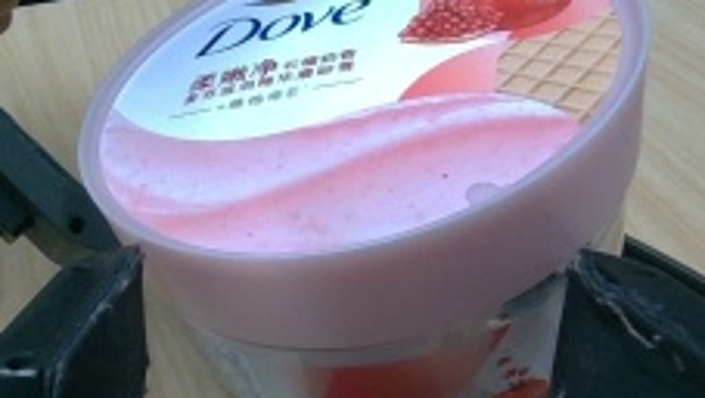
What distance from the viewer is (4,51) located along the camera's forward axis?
1.231 feet

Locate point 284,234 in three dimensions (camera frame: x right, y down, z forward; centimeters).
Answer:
(-0.8, 0.4, 7.7)

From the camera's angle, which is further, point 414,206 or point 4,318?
point 4,318

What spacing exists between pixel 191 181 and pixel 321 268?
24 mm

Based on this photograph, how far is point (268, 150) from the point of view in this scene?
0.293 ft

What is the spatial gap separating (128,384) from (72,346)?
18mm

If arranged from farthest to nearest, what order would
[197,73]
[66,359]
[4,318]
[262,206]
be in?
[4,318] → [197,73] → [262,206] → [66,359]

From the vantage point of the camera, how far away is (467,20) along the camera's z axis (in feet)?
0.327

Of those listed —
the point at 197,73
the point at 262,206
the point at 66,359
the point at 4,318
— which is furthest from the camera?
the point at 4,318

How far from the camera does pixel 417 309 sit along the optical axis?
0.264 ft

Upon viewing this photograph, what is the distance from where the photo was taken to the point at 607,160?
8.4cm

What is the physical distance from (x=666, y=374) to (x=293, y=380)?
4.5 centimetres

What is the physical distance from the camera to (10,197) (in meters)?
0.123

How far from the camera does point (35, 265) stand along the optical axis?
257 mm

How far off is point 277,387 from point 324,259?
29mm

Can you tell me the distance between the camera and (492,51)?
9.4cm

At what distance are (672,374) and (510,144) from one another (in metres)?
0.030

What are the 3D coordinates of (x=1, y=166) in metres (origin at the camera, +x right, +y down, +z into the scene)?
(-0.065, -0.006, 0.120)

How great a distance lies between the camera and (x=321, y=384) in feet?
0.294

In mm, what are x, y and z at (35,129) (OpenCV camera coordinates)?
(-156, -35, 323)

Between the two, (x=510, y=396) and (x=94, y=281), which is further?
(x=510, y=396)

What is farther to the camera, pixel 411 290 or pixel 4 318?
pixel 4 318
